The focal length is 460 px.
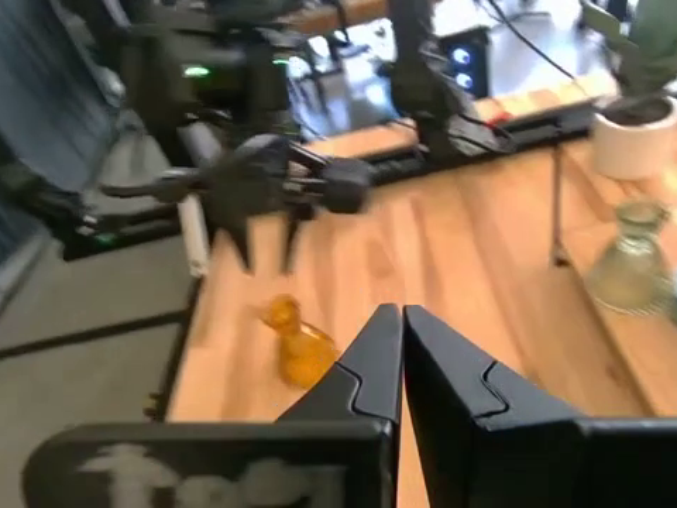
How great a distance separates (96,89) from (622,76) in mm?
3939

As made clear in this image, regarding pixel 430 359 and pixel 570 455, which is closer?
pixel 570 455

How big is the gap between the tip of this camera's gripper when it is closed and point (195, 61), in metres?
0.28

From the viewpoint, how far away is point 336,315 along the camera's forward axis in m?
0.55

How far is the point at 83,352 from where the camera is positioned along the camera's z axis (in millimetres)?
1938

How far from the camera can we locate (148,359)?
5.861ft

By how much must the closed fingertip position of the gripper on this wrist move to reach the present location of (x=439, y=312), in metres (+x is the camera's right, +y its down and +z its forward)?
(0.096, 0.047, 0.398)

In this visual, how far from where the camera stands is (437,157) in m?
0.68

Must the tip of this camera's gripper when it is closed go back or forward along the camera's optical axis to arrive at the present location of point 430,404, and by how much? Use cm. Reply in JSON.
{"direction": "back", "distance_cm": 2.8}

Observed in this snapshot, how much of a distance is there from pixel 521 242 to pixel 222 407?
1.288ft

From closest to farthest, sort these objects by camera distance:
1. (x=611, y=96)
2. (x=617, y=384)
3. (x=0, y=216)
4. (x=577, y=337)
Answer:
(x=617, y=384)
(x=577, y=337)
(x=611, y=96)
(x=0, y=216)

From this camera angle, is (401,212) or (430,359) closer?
(430,359)

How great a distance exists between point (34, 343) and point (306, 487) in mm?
2474

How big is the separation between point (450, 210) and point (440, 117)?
0.442 feet

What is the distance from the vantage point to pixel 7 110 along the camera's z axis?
9.020 ft

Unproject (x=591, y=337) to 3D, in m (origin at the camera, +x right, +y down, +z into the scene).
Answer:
(0.246, 0.081, 0.429)

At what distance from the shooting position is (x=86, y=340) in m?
1.99

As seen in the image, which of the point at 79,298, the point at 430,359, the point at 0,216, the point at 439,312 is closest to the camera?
the point at 430,359

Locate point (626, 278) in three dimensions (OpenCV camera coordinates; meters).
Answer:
(0.252, 0.021, 0.384)

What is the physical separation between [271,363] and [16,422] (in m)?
1.73

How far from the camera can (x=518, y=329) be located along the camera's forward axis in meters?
0.46

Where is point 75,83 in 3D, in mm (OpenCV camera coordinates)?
(-1889, -1227, 3391)

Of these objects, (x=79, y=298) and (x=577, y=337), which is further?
(x=79, y=298)

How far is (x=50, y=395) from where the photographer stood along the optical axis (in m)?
1.81

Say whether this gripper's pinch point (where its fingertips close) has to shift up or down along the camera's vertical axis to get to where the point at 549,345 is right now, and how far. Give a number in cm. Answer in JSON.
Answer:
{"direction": "down", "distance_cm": 7.1}

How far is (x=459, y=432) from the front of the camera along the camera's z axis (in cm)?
6.7

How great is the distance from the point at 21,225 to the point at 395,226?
2.79m
